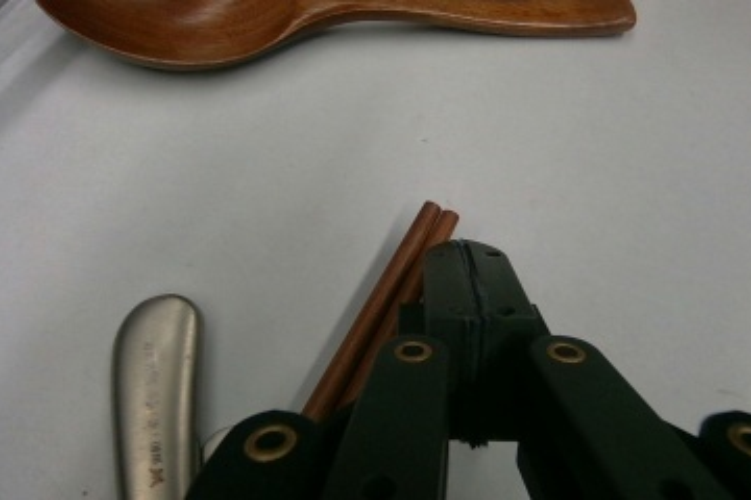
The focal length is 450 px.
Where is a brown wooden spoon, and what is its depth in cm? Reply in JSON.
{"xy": [167, 34], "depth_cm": 12.1}
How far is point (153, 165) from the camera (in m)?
0.121
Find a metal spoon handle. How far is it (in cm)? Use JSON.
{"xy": [159, 336], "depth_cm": 9.9}
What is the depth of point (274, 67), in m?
0.138
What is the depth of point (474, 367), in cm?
6.1
